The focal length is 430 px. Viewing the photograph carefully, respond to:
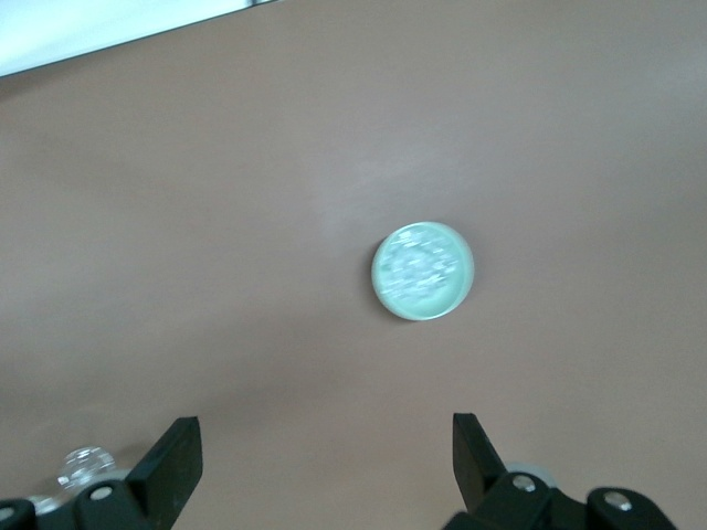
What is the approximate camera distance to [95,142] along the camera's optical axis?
1.942 ft

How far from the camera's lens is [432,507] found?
663mm

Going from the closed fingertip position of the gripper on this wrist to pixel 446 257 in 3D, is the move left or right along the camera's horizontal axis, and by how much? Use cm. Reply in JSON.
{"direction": "right", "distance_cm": 14.1}

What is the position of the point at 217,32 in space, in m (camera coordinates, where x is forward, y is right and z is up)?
(0.599, -0.196, 0.331)

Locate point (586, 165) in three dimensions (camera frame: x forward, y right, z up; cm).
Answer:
(65.8, 35.7, 15.8)

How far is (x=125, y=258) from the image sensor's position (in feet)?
1.980

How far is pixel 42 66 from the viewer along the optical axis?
0.582 meters

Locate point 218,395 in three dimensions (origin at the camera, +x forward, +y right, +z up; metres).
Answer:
(0.625, -0.202, -0.189)

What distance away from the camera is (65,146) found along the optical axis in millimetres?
589

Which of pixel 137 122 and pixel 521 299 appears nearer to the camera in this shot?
pixel 137 122

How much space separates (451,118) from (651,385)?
53.6 centimetres

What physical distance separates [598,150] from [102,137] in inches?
28.91

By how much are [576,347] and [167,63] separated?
0.743m

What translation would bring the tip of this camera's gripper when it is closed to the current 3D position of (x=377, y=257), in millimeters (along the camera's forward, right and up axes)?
(427, 40, 72)

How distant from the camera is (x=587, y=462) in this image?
0.683 metres

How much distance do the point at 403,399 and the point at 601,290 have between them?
356mm

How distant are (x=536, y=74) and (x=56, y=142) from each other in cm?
70.2

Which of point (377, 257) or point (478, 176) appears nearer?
point (377, 257)

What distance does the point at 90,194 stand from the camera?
0.595 meters

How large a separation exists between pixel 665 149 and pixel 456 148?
34.0 cm

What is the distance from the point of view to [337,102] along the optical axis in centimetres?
61.9

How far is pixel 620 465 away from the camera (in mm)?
689

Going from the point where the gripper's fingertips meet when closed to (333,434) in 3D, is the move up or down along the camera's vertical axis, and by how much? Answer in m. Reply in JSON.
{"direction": "down", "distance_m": 0.193}

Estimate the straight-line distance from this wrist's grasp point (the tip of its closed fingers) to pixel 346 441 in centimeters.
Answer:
52.3

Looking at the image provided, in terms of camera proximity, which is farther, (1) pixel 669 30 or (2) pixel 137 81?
(1) pixel 669 30
